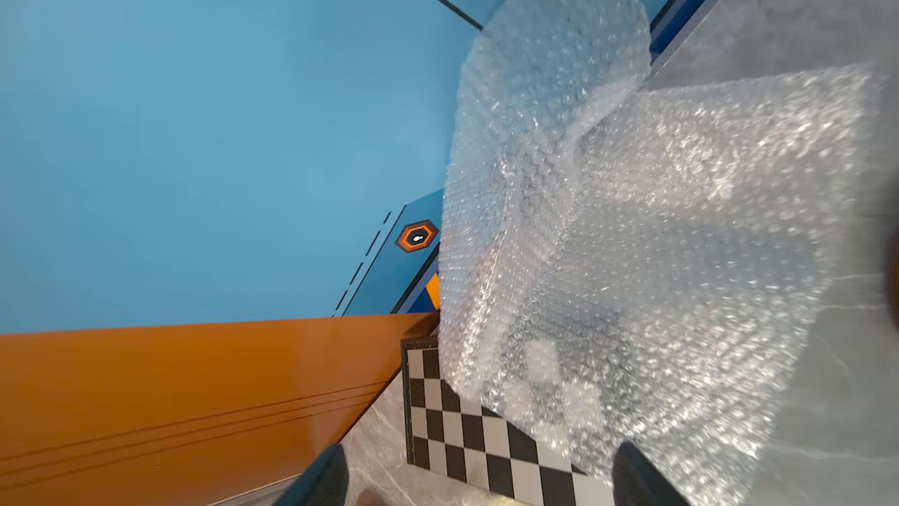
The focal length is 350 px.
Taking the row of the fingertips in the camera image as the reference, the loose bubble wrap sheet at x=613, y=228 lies above it.
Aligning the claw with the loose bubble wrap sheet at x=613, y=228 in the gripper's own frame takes 12.2 cm right and 3.2 cm down.
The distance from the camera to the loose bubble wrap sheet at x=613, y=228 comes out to 33.3 cm.
